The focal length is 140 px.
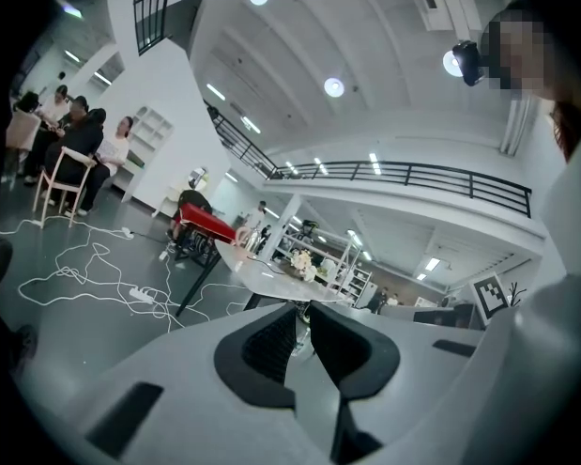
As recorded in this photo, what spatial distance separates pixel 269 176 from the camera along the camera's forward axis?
6.047 m

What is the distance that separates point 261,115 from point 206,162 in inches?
199.34

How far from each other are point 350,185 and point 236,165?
158.75 inches

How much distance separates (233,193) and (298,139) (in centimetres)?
386.0

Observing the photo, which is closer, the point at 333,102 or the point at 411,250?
the point at 411,250

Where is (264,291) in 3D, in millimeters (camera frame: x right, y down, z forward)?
(-106, 236, 542)

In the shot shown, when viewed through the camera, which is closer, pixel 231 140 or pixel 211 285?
pixel 211 285

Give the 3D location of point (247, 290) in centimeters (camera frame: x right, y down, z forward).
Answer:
(-69.5, 92.8, 214.7)

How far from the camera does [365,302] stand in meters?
5.971

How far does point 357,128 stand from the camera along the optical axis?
12.502 feet

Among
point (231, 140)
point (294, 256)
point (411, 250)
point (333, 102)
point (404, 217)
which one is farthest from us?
point (231, 140)

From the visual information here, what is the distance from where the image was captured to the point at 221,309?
52.56 inches

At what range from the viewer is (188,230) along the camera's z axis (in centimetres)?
187.9

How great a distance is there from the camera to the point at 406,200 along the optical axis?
2.014 m

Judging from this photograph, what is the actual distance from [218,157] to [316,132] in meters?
4.155

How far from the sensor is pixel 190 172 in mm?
2926

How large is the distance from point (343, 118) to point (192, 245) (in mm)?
5949

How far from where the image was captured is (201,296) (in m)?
1.338

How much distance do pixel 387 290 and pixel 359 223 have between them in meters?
4.093

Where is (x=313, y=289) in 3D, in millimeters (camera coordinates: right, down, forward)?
(178, 444, 1045)

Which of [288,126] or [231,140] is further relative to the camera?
[288,126]

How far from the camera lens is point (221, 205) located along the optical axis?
578.8 centimetres

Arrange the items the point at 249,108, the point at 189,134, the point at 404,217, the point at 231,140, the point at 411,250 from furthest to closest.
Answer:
the point at 249,108 → the point at 231,140 → the point at 411,250 → the point at 189,134 → the point at 404,217
